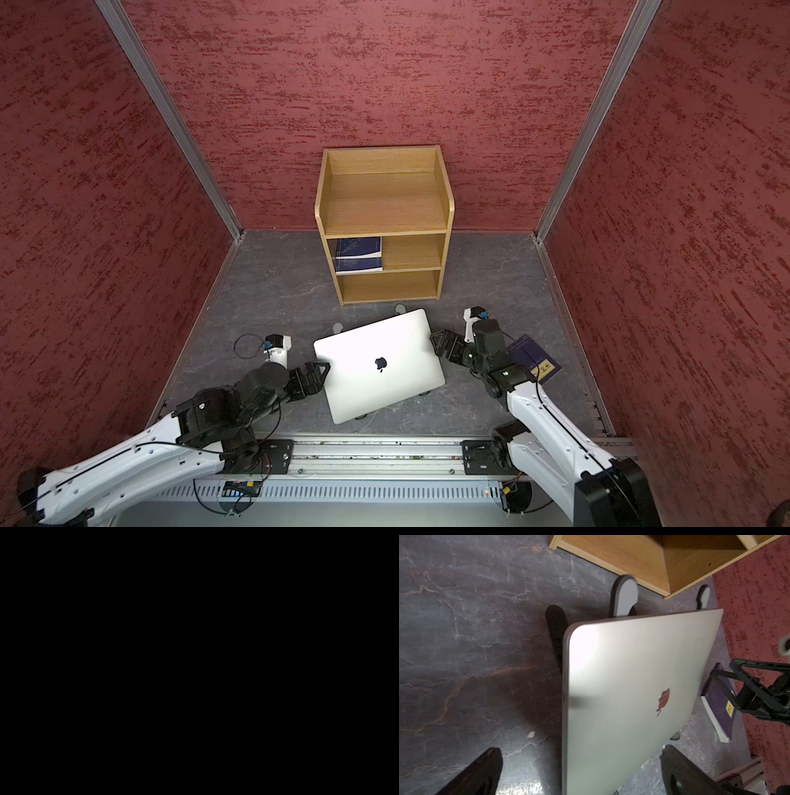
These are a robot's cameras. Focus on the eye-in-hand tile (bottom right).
Q: How far would the fingers have to move in a straight line to touch the black folding stand at (555,628), in mm? Just the number.
A: 168
